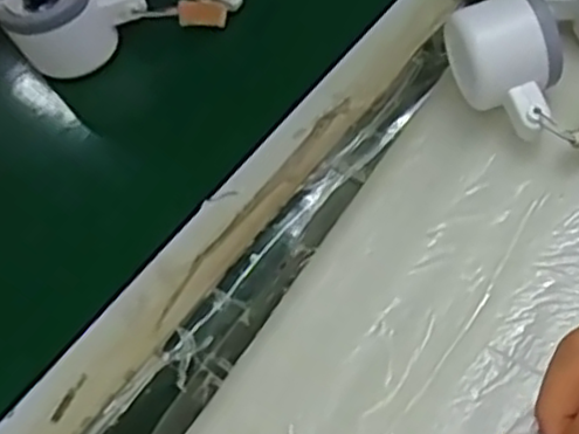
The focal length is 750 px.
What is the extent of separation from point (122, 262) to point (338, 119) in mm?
442

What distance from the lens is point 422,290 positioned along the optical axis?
15.98 inches

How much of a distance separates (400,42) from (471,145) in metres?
0.11

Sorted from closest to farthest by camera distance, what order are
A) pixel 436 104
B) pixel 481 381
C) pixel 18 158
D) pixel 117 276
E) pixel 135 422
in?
pixel 481 381
pixel 135 422
pixel 436 104
pixel 117 276
pixel 18 158

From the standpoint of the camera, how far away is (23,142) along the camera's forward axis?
3.508 ft

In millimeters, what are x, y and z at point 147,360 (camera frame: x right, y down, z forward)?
(-72, 78, 428)

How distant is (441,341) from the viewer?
0.39 meters

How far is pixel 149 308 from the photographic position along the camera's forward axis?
17.49 inches

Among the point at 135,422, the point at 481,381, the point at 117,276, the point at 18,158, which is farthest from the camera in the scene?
the point at 18,158

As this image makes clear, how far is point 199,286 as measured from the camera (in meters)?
0.44

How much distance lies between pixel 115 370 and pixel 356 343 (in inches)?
5.08

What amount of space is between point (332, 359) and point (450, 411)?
69mm

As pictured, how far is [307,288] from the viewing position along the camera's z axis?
42.6 centimetres

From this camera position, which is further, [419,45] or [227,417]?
[419,45]

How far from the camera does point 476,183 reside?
43.3 centimetres

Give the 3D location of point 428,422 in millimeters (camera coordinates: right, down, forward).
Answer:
(68, 103, 364)

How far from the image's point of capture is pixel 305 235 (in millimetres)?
443

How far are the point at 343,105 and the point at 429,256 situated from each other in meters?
0.13

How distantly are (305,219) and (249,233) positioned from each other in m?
0.03

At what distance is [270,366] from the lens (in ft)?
1.32

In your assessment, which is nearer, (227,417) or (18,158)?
(227,417)

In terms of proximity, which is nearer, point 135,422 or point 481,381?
point 481,381

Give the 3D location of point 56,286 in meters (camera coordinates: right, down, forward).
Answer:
(-0.234, 0.076, 0.872)
